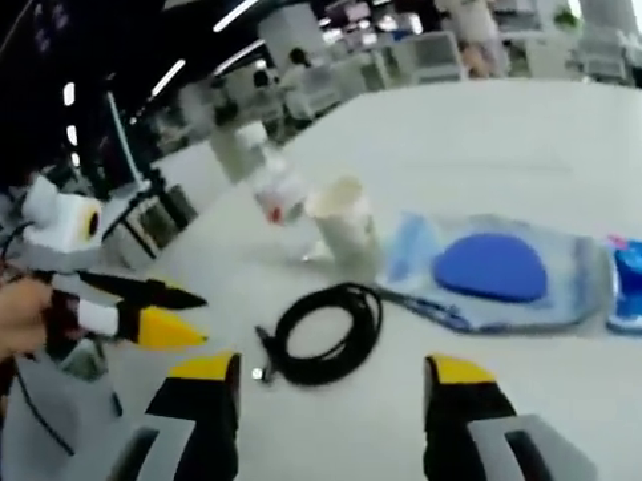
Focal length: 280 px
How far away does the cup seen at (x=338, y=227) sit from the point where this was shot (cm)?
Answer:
Roughly 27.4 cm.
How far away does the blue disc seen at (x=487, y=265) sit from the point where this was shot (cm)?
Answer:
Roughly 22.6 cm.
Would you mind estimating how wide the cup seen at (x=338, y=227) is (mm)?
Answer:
The cup seen at (x=338, y=227): about 55 mm.
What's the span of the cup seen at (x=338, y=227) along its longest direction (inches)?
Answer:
It's about 3.5 in long.
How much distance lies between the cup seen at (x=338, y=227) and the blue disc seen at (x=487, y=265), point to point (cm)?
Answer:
14.7 cm
